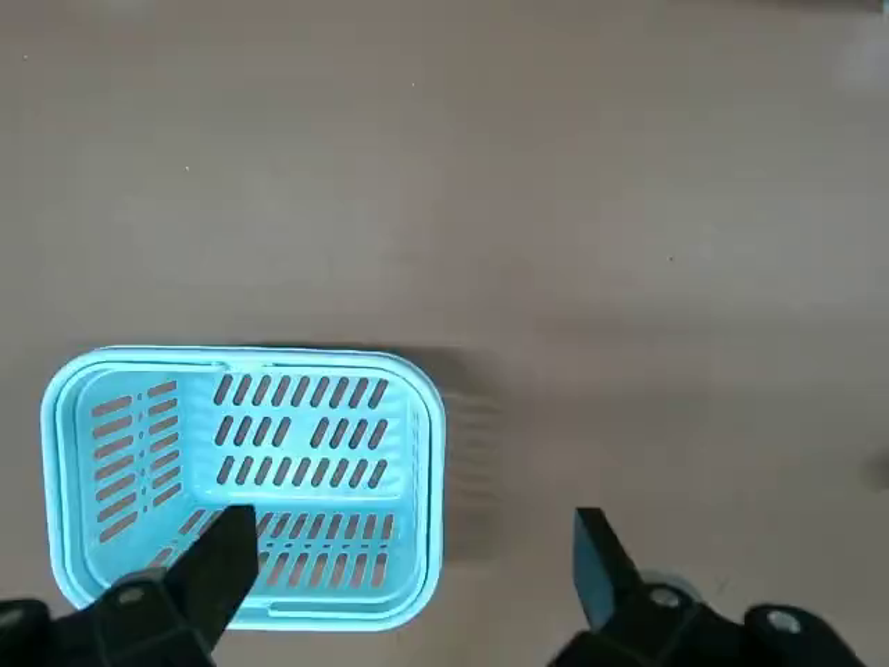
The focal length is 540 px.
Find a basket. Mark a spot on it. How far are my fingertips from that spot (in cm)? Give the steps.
Where the fingertips would meet: at (418, 516), depth ≈ 15.6 cm
Basket: at (434, 485), depth ≈ 43.4 cm
Ahead = object depth − fingertip depth = 43.4 − 15.6 = 27.8 cm
Right of the fingertips ≈ -0.2 cm
Down from the fingertips ≈ 6.6 cm
Straight-line distance = √(ahead² + right² + down²) = √(27.8² + (-0.2)² + 6.6²) = 28.6 cm
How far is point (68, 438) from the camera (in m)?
0.44
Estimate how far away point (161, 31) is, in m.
0.56
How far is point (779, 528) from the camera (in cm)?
62.8
